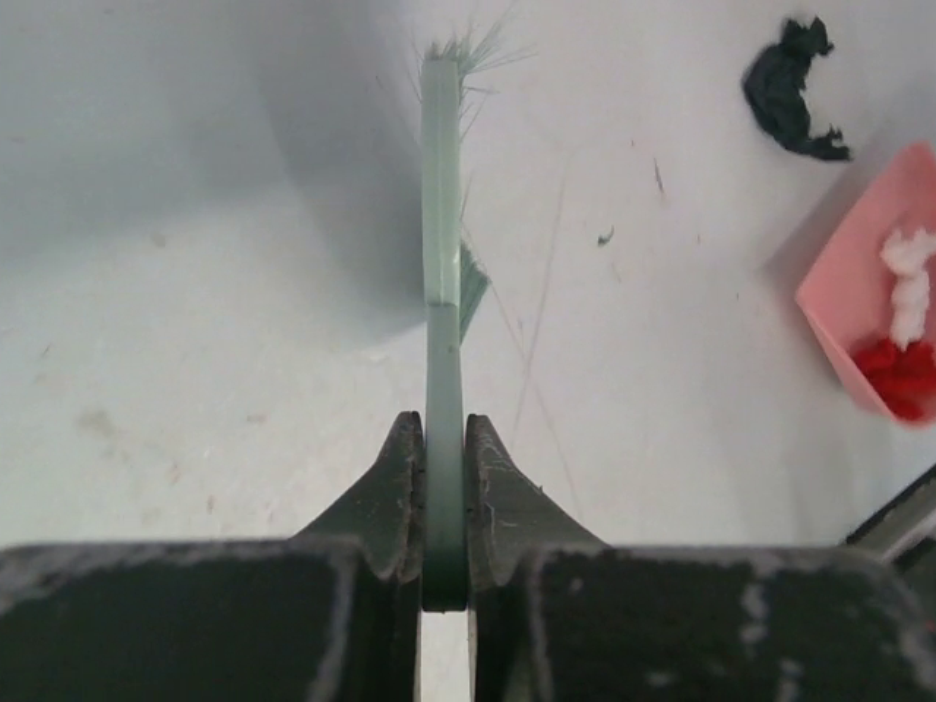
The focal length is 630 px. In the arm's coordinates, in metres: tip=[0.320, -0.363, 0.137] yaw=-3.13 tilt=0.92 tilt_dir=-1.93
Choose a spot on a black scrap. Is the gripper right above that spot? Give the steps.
Black scrap: at (774, 84)
Where the gripper would land: (326, 384)
Error right in the picture ≈ 0.250 m
Error up in the picture ≈ 0.158 m
Picture right, in the arm's axes = (cos(yaw), sin(yaw)) = (cos(-3.13), sin(-3.13)) = (-1.000, -0.012)
Picture up, in the arm's axes = (-sin(yaw), cos(yaw)) = (0.012, -1.000)
Move = error right · picture right + error up · picture up = 0.250 · (-1.000, -0.012) + 0.158 · (0.012, -1.000) = (-0.248, -0.161) m
Goal = tip + move = (0.320, -0.363) + (-0.248, -0.161) = (0.072, -0.524) m
Length of the move = √((-0.248)² + (-0.161)²) = 0.296 m
Lined up (within 0.02 m)? 0.296 ≥ 0.02, so no
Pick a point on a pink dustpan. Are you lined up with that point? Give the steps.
Pink dustpan: at (911, 198)
Where the gripper would land: (326, 384)
Error right in the picture ≈ 0.362 m
Error up in the picture ≈ 0.103 m
Picture right, in the arm's axes = (cos(yaw), sin(yaw)) = (cos(-3.13), sin(-3.13)) = (-1.000, -0.012)
Picture up, in the arm's axes = (-sin(yaw), cos(yaw)) = (0.012, -1.000)
Move = error right · picture right + error up · picture up = 0.362 · (-1.000, -0.012) + 0.103 · (0.012, -1.000) = (-0.361, -0.107) m
Goal = tip + move = (0.320, -0.363) + (-0.361, -0.107) = (-0.041, -0.470) m
Length of the move = √((-0.361)² + (-0.107)²) = 0.377 m
Lined up (within 0.02 m)? 0.377 ≥ 0.02, so no
